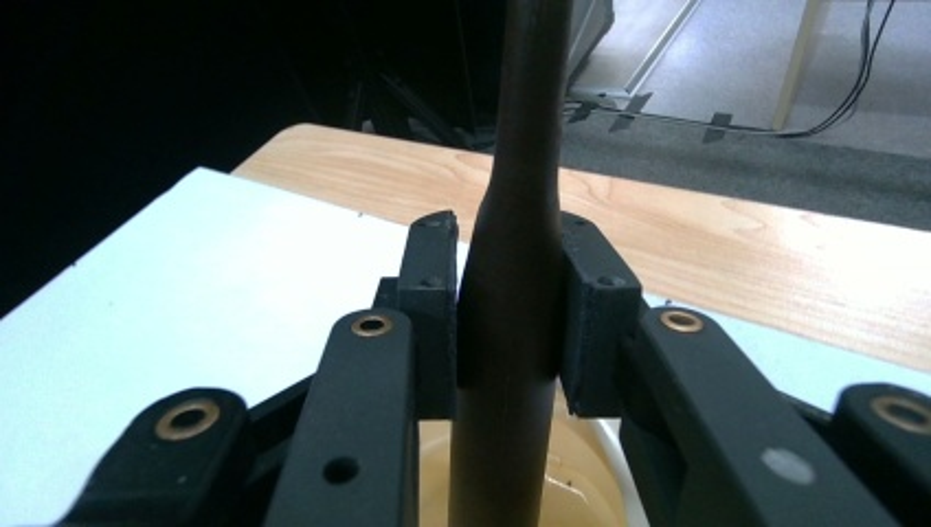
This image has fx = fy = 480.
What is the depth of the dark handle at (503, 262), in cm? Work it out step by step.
Actual span ≈ 1.7 cm
Edge pixels: (468, 260), (560, 267)
Span in the image = √((560 - 468)² + (267 - 260)²) = 92 px
Depth = focal length · actual span / span in the image = 480 · 1.7 / 92 = 8.9 cm
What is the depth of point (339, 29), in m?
1.19
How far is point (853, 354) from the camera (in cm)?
19.1
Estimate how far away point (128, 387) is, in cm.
26.6
